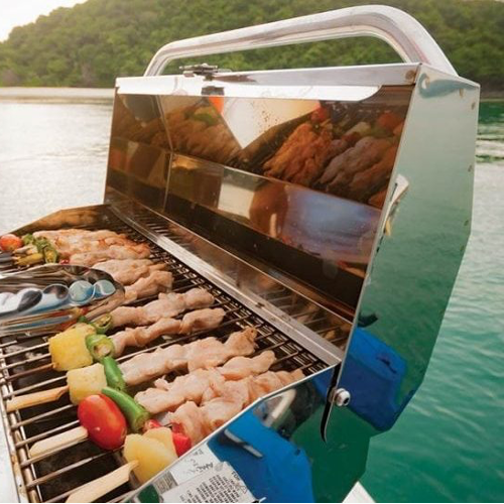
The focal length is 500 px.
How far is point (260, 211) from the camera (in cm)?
59.0
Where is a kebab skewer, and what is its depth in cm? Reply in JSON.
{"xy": [154, 370], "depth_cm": 46.5}
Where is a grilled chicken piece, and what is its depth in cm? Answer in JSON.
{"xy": [201, 382], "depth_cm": 44.5}
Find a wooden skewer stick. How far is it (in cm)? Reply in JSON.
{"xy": [35, 399], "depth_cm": 42.0}
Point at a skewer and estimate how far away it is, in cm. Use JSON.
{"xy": [82, 432], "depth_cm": 39.2}
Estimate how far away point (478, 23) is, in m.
0.86
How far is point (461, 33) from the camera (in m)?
0.86
